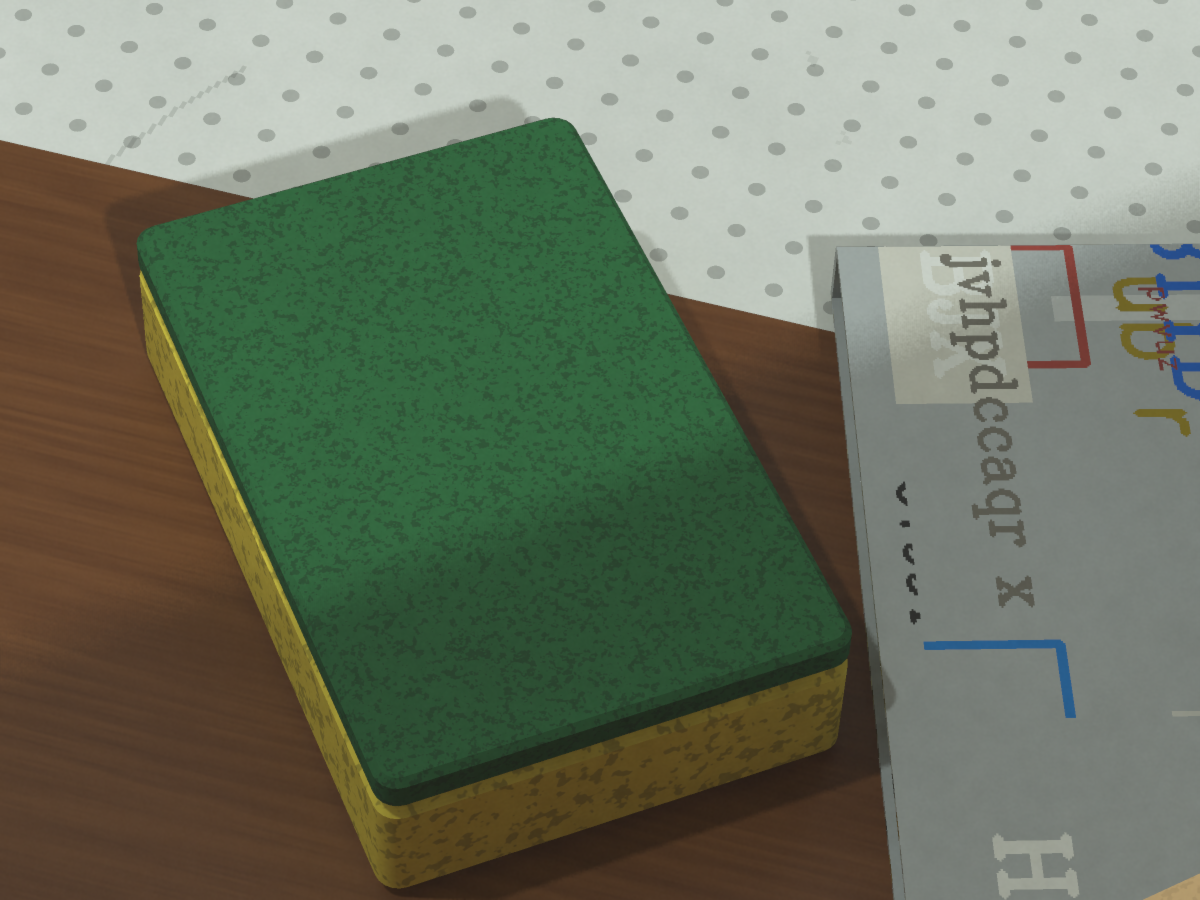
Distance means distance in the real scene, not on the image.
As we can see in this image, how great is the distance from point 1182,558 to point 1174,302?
0.157ft

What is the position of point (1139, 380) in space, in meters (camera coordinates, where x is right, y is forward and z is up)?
(0.079, 0.557, 0.010)

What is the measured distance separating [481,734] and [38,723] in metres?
0.069

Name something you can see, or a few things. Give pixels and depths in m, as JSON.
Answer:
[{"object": "sponge", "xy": [488, 499], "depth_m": 0.520}]

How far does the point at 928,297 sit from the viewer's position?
1.856 feet

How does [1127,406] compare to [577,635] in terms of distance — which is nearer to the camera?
[577,635]

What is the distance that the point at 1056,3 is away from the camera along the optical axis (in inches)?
24.52

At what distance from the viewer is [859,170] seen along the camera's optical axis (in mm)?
598

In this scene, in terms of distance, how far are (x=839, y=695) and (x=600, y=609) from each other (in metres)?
0.035

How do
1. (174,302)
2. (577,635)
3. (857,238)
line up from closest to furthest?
(577,635), (174,302), (857,238)

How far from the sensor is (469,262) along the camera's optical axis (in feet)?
1.794

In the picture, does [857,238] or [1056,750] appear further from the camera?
[857,238]

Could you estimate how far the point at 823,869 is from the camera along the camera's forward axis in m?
0.516

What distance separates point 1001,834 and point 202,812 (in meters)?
0.108

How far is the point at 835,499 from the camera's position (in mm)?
556

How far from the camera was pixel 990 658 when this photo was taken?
1.721 ft

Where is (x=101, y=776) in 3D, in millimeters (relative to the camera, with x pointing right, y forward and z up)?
(-68, 521, -45)

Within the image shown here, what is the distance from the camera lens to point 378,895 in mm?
511
